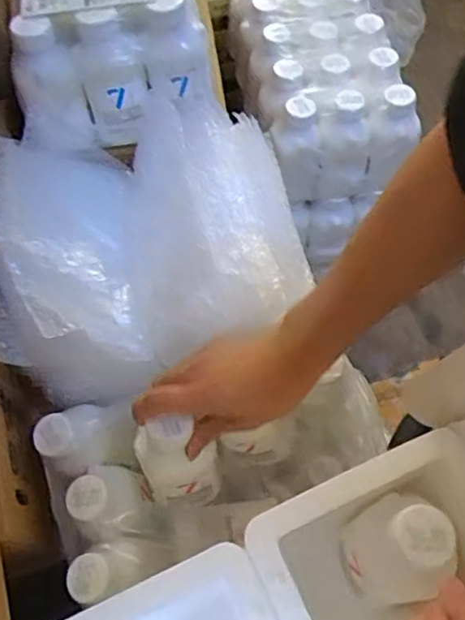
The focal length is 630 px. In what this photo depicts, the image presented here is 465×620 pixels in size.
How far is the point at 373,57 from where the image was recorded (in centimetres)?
81.7

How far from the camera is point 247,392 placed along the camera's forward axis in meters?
0.496

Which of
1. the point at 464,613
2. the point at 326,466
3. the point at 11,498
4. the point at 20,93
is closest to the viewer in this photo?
the point at 464,613

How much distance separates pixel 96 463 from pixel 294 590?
0.290m

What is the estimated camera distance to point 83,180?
68.1 cm

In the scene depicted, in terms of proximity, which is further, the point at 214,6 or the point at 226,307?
the point at 214,6

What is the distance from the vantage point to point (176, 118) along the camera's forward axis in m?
0.654

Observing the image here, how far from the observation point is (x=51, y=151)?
2.194 ft

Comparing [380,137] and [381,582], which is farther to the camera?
[380,137]

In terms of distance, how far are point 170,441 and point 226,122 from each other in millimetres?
349

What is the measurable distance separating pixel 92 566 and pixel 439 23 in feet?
6.201

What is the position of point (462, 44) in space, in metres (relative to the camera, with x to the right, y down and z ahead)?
(0.712, -0.822, 1.922)

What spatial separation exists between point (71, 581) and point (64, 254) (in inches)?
11.15

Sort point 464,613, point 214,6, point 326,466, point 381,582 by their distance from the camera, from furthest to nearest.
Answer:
1. point 214,6
2. point 326,466
3. point 381,582
4. point 464,613

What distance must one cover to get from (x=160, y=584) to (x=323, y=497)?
0.115 metres

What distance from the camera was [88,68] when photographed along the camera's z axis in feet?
2.022

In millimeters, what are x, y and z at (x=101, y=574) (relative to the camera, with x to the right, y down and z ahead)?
(-113, 228, 559)

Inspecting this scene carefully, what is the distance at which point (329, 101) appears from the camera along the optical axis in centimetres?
79.0

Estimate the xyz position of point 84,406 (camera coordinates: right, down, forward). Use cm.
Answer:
(-15.0, 9.8, 65.0)

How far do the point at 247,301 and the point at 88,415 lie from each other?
197 mm

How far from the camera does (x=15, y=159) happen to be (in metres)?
0.653

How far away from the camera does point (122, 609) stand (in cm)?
39.2

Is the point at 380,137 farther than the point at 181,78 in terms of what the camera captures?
Yes
